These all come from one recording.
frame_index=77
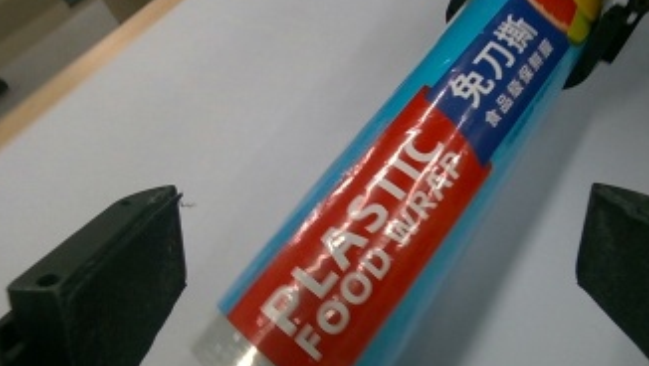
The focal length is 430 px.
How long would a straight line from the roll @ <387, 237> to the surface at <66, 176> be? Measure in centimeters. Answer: 27.5 centimeters
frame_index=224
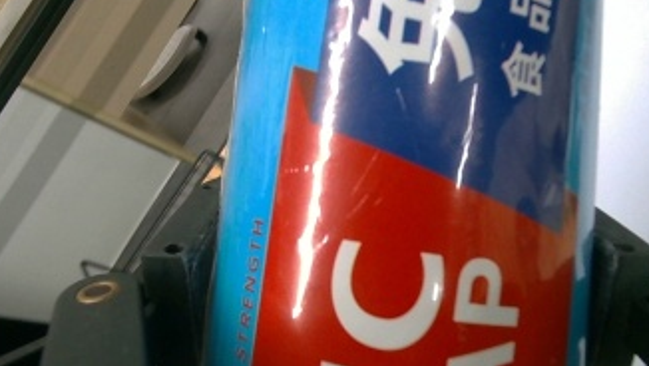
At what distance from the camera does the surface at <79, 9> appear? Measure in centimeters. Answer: 107.3 centimeters
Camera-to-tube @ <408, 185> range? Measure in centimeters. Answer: 5.7 centimeters
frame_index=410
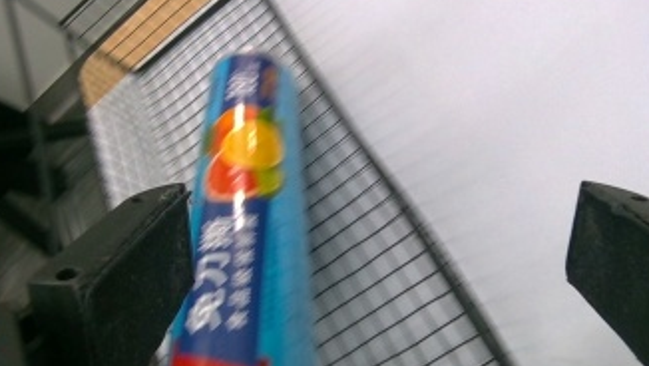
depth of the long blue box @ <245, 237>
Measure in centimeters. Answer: 18.2 centimeters
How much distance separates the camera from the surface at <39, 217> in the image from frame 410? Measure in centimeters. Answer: 113.5 centimeters
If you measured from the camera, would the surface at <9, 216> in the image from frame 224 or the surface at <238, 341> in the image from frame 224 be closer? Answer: the surface at <238, 341> in the image from frame 224
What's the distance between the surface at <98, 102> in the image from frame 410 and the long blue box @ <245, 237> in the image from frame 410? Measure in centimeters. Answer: 29.1 centimeters
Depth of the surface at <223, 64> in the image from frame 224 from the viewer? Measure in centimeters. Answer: 153.1 centimeters
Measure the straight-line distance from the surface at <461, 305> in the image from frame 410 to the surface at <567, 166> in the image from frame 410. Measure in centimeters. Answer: 9.2 centimeters
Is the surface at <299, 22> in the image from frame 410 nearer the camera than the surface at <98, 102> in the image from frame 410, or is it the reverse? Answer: the surface at <299, 22> in the image from frame 410
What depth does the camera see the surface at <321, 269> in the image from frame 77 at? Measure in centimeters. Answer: 11.9 centimeters
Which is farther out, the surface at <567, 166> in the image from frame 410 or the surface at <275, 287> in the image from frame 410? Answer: the surface at <567, 166> in the image from frame 410
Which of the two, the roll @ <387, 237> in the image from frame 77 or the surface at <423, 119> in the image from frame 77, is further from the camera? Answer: the surface at <423, 119> in the image from frame 77
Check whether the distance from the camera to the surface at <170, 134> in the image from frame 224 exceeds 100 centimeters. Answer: yes
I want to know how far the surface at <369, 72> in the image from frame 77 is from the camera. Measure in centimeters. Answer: 29.3 centimeters
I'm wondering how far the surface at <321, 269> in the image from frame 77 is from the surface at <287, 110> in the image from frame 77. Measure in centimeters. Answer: 18.7 centimeters
